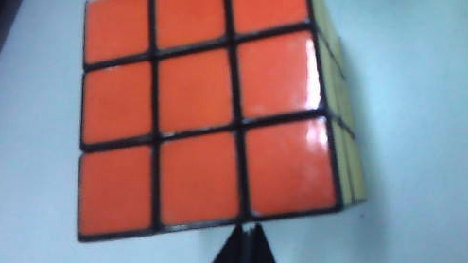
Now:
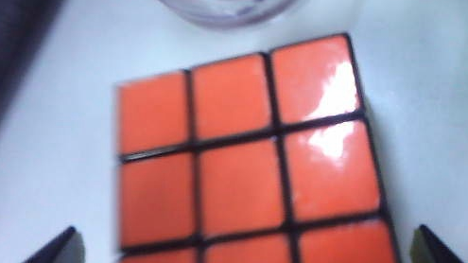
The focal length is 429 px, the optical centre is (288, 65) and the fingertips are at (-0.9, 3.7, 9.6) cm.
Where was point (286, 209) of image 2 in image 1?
[235, 110]
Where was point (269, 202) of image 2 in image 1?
[221, 105]
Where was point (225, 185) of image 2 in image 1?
[181, 91]
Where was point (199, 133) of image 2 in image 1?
[159, 44]
